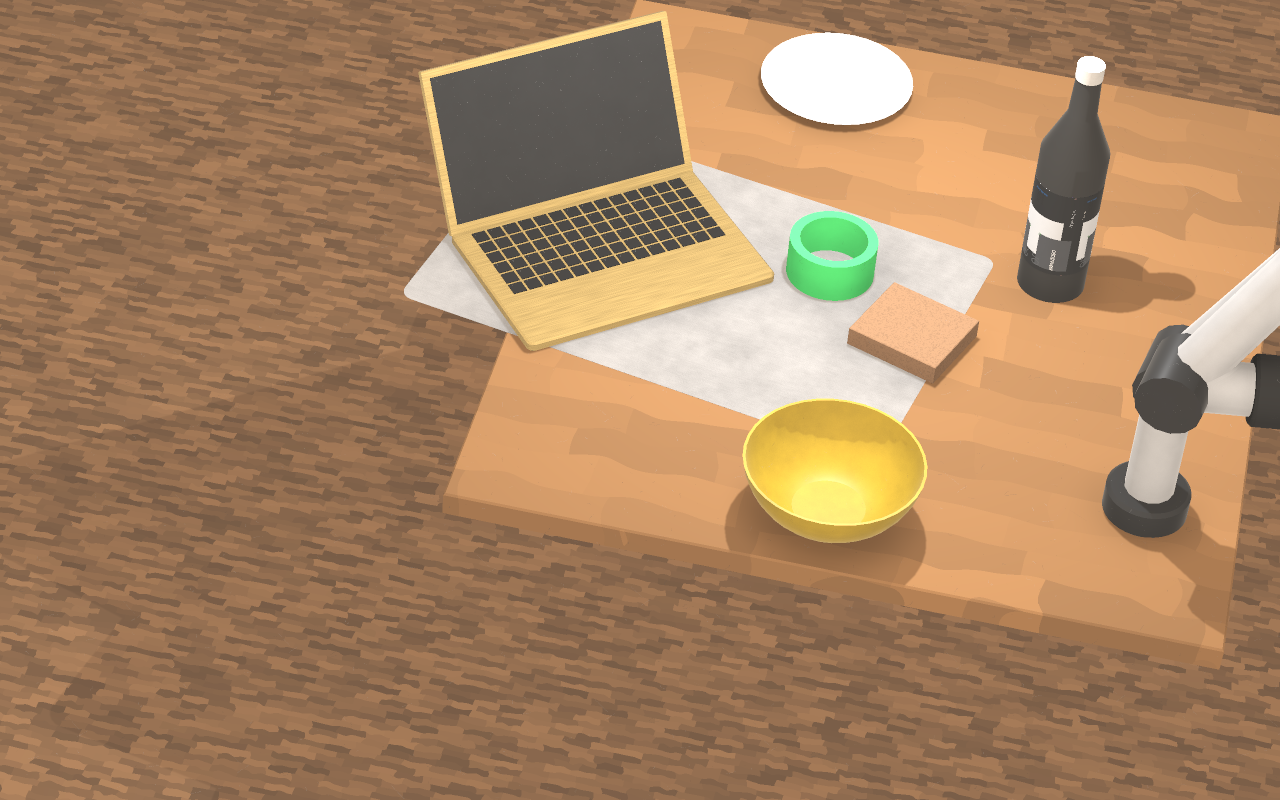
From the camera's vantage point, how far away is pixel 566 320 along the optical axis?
3.64 metres

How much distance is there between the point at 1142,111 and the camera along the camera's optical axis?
4007 mm

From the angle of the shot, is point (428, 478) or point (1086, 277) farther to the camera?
point (428, 478)

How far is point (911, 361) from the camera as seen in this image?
3617 millimetres

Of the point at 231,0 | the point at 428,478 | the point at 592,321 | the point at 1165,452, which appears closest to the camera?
the point at 1165,452

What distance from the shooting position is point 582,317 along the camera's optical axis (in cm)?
364.6

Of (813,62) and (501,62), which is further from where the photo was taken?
(813,62)

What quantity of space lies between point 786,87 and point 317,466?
858 mm

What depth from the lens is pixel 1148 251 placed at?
3.81 metres

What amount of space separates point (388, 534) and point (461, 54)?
1.04 meters

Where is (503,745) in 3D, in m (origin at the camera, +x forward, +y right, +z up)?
(4.055, -0.165, -0.418)

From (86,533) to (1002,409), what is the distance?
1300 mm

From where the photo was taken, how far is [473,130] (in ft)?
12.21

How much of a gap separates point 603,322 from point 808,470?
0.30m

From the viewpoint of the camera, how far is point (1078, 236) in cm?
367.2

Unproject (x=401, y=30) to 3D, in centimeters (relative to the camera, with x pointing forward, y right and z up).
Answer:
(511.9, -36.4, 56.4)

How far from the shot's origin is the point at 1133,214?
385.9 cm
